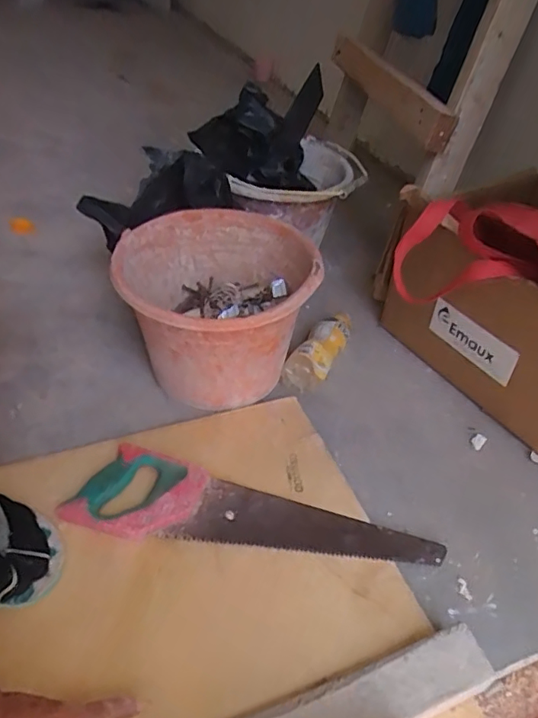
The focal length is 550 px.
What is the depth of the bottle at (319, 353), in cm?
84.5
